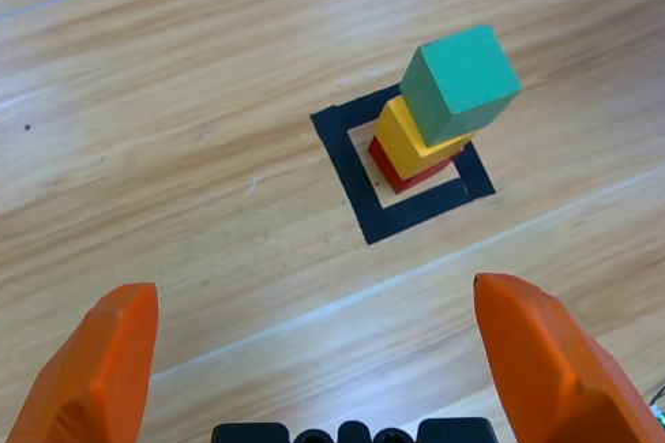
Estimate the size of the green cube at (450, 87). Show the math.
Physical size ~ 5.5 cm
Opposite edges: (408, 107), (508, 60)
Apparent size = sqrt((508 - 408)**2 + (107 - 60)**2) = 110 px
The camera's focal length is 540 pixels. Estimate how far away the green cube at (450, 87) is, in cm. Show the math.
Distance = focal length * physical size / apparent size = 540 * 5.5 / 110 = 27.0 cm
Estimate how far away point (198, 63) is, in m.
0.388
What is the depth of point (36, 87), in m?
0.379
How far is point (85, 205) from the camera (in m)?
0.365
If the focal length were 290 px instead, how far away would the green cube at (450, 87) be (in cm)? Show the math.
Distance = focal length * physical size / apparent size = 290 * 5.5 / 110 = 14.5 cm
